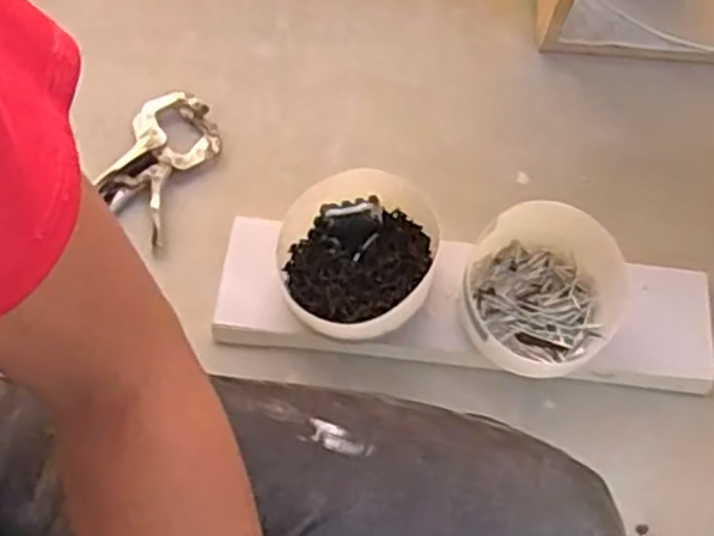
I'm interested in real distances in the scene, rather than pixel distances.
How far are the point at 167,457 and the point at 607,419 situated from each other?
1.735 ft

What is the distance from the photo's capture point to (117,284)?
335 mm

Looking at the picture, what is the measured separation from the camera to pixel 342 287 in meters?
0.736

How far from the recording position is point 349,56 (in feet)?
2.952

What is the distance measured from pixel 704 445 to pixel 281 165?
1.678 feet

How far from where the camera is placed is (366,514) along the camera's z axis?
0.401 meters

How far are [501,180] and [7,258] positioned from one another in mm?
643

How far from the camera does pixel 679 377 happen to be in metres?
0.752

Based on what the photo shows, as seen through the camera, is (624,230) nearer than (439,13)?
Yes

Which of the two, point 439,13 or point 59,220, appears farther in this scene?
point 439,13

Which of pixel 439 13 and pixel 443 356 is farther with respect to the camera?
pixel 439 13

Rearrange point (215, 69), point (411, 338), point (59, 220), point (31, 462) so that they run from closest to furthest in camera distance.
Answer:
1. point (59, 220)
2. point (31, 462)
3. point (411, 338)
4. point (215, 69)

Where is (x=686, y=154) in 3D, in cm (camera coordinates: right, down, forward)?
(37.3, -12.9, 84.9)

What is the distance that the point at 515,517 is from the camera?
40.1 centimetres

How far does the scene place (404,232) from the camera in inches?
30.12

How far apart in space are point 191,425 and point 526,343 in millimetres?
466

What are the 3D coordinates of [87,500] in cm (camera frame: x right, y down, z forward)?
(-11.4, 9.9, 36.1)

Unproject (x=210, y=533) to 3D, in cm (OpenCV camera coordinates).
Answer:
(-6.0, 11.1, 35.0)

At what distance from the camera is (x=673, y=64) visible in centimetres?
89.7

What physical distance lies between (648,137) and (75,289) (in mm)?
717

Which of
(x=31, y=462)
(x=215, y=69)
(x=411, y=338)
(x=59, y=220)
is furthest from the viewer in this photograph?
(x=215, y=69)

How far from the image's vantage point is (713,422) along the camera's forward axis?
2.472 feet

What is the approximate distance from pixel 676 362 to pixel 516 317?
163 mm
